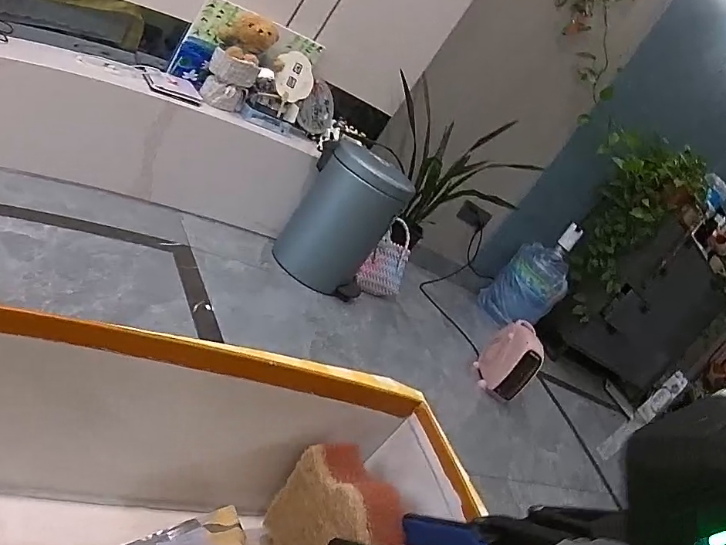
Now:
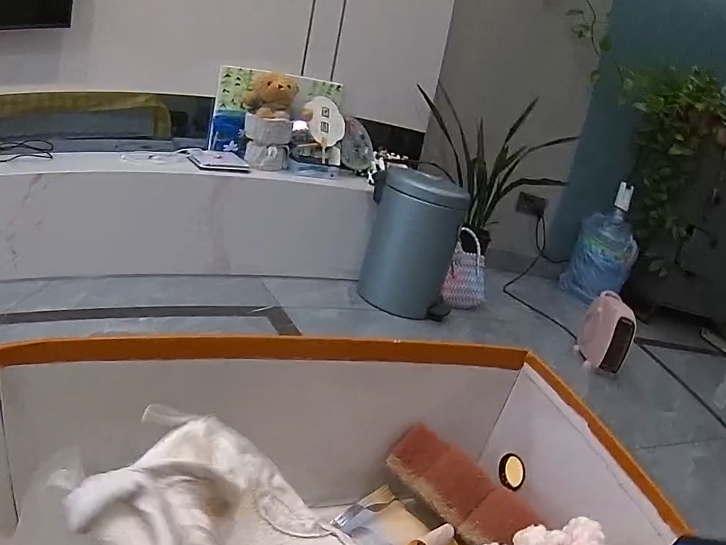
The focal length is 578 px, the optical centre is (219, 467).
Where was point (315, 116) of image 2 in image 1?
[286, 69]
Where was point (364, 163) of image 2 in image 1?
[319, 128]
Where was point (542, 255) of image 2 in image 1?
[469, 265]
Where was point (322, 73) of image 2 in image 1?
[308, 30]
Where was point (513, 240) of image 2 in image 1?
[444, 243]
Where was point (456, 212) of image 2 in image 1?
[395, 202]
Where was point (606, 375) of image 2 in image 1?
[498, 399]
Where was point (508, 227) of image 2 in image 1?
[443, 230]
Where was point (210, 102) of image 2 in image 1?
[185, 26]
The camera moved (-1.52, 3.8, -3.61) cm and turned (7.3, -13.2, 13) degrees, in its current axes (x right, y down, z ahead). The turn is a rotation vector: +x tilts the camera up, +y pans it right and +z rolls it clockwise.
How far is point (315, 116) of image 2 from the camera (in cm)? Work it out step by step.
In image 1: (286, 69)
Lens distortion: too large to triangulate
Depth ≈ 150.0 cm
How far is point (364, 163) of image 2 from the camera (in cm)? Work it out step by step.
In image 1: (319, 128)
Lens distortion: too large to triangulate
Depth ≈ 161.0 cm
